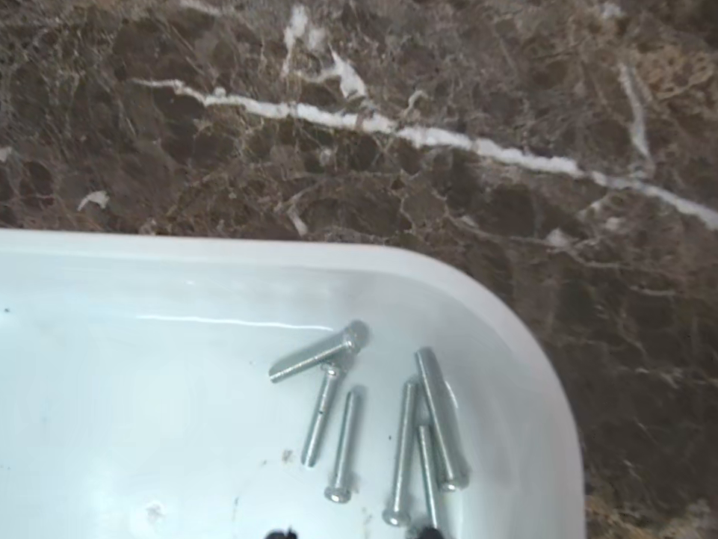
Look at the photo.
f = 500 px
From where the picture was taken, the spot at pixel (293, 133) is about 7.6 in away.
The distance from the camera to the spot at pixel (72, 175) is 7.7 in.
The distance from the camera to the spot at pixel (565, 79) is 7.4 in.
